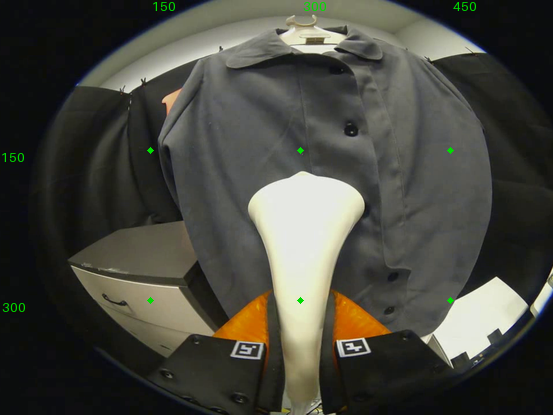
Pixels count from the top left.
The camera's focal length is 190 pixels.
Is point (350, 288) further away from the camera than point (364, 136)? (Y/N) Y.
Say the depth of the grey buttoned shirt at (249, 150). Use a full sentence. The z-distance from the camera to the grey buttoned shirt at (249, 150) is 19.8 centimeters.
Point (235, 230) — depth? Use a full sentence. Relative to the camera, point (235, 230) sits at a depth of 21.4 centimeters.
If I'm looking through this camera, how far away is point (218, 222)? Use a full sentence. The camera depth at point (218, 222) is 21.4 centimeters.
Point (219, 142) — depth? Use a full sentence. Point (219, 142) appears at a camera distance of 20.0 centimeters.
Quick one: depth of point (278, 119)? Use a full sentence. Point (278, 119) has a depth from the camera of 18.9 centimeters.
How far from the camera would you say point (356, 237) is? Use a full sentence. From where the picture was taken, point (356, 237) is about 19.7 centimeters away.
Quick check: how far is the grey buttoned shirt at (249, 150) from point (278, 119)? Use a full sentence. The Euclidean distance from the grey buttoned shirt at (249, 150) to point (278, 119) measures 5.2 centimeters.
